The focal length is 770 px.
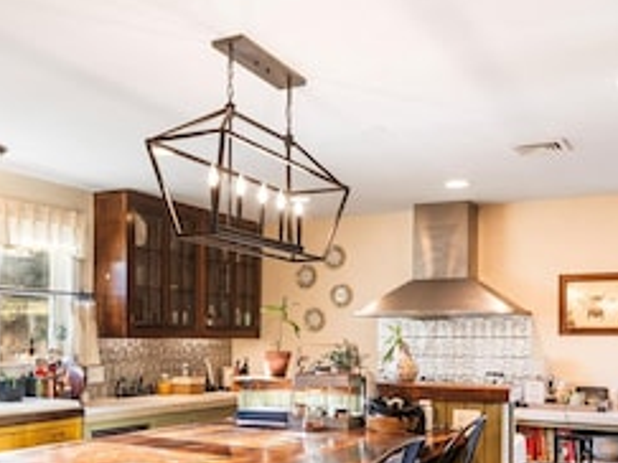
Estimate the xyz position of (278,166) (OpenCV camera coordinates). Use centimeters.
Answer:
(-21, -39, 503)

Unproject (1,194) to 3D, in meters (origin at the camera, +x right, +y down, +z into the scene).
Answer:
(-2.01, -0.22, 4.99)

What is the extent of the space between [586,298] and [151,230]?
3.29 m

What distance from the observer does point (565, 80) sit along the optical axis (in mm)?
3415

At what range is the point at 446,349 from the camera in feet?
20.8

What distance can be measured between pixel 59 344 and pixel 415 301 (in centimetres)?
272

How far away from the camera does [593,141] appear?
4406mm

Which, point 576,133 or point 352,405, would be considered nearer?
point 352,405

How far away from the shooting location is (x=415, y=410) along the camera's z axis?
3376 millimetres

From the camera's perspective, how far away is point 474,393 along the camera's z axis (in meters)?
3.56

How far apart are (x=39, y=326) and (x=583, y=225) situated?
4.06m

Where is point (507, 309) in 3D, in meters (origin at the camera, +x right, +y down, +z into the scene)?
(1.46, 0.60, 5.80)

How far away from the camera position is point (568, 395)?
5715mm

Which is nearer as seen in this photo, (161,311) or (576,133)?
(576,133)

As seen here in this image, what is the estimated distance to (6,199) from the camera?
16.2ft

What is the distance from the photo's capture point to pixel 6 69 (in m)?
3.21

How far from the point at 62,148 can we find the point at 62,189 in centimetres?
105

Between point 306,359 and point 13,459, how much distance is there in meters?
4.52

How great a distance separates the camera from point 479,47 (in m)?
3.04

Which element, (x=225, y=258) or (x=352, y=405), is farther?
(x=225, y=258)

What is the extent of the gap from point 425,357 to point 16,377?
3.26m

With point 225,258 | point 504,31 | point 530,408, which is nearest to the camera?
point 504,31

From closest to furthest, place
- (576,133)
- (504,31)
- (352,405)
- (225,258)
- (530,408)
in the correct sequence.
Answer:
(504,31)
(352,405)
(576,133)
(530,408)
(225,258)
